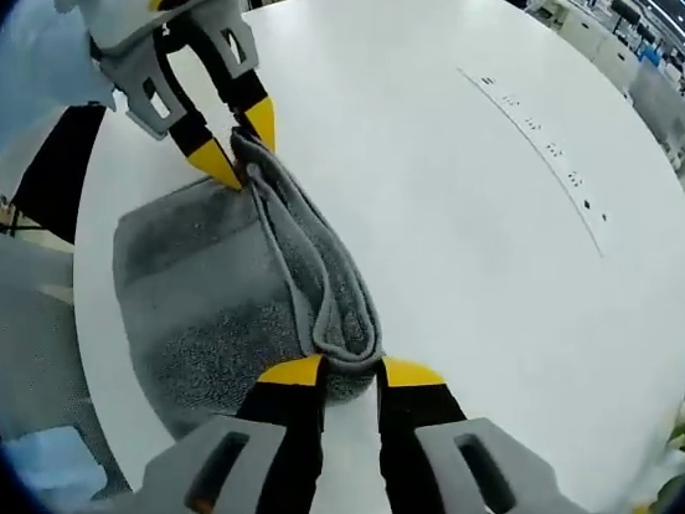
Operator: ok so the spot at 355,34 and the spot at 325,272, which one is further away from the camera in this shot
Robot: The spot at 355,34.
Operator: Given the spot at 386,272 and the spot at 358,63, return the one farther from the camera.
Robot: The spot at 358,63.
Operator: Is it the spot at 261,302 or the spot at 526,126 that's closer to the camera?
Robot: The spot at 261,302.
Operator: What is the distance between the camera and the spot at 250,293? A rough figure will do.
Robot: About 15 cm.
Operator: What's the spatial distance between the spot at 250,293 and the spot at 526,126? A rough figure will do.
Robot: About 33 cm.
